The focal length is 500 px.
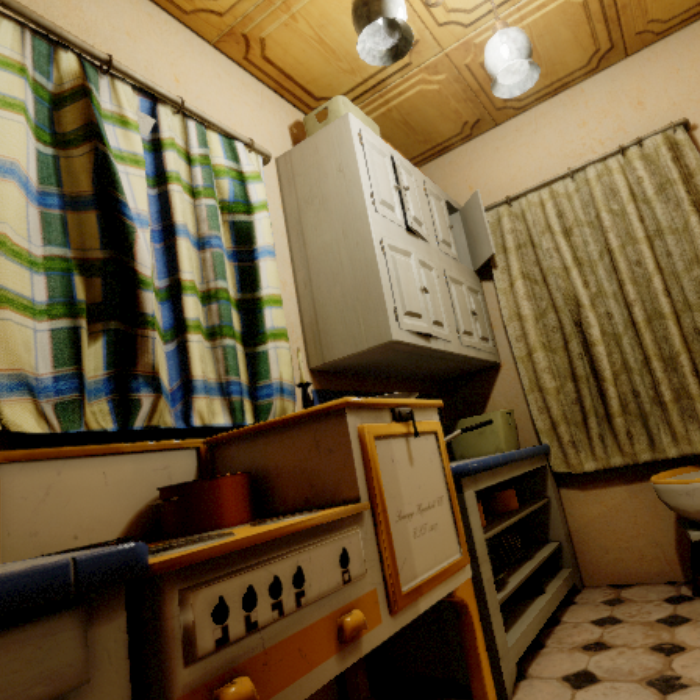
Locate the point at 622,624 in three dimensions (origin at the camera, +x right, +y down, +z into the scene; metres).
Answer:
(1.20, 1.20, 2.09)

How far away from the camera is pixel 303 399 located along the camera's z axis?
1949 mm

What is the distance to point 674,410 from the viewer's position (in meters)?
2.45

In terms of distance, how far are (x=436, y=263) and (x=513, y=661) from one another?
1859 millimetres

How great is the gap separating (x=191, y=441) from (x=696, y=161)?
2796 mm

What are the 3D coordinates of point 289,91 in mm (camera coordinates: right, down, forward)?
(-318, -1416, 2783)

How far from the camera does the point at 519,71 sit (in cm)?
209

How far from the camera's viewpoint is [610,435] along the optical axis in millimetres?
2608

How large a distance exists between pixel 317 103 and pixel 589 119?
165cm

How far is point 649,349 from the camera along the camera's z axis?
8.33 ft

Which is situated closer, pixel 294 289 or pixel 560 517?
pixel 294 289

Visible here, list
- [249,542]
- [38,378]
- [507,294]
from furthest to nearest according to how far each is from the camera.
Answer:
[507,294] → [38,378] → [249,542]

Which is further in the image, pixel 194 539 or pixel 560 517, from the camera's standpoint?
pixel 560 517

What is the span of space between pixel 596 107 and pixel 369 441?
273 centimetres

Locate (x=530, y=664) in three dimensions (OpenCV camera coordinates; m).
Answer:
(0.72, 1.25, 1.92)

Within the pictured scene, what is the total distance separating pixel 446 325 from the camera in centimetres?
254

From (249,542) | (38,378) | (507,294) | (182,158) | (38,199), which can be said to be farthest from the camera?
(507,294)

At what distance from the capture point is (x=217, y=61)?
2.45 metres

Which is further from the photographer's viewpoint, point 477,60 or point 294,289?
point 477,60

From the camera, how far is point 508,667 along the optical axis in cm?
174

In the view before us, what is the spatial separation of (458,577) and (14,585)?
132 centimetres

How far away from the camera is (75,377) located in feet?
4.64

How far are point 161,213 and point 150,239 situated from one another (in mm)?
115
